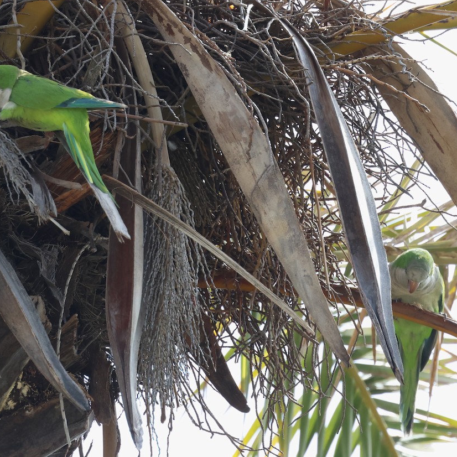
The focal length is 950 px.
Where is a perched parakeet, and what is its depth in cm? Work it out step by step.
Position in the image: (409, 333)
Edges: (408, 433), (419, 248)
Size in the image = √((419 - 408)² + (433 - 248)²) = 185 px
Physical size ≈ 25.5 cm
Distance from the camera = focal length × physical size / size in the image = 950 × 25.5 / 185 = 130.9 cm
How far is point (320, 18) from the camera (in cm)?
93.2
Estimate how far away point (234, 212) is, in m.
0.905
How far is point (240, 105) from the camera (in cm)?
72.4
